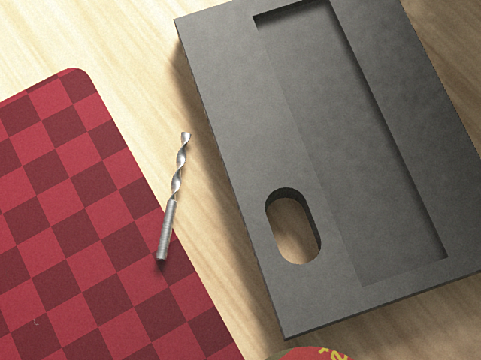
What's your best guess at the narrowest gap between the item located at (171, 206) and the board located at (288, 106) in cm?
1.1
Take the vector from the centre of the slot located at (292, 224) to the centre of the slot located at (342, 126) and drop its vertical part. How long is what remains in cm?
5.6
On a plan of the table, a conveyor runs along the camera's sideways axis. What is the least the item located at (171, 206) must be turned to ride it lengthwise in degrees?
81
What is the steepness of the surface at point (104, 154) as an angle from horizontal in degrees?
0
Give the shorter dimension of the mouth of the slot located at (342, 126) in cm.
4.2
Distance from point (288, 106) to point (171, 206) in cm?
7.8
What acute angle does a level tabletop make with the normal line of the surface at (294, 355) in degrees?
90
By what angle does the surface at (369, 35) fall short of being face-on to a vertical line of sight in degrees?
0
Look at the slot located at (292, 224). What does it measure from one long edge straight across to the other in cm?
2.0
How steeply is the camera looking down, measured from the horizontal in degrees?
71
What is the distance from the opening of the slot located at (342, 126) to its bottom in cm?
0.5
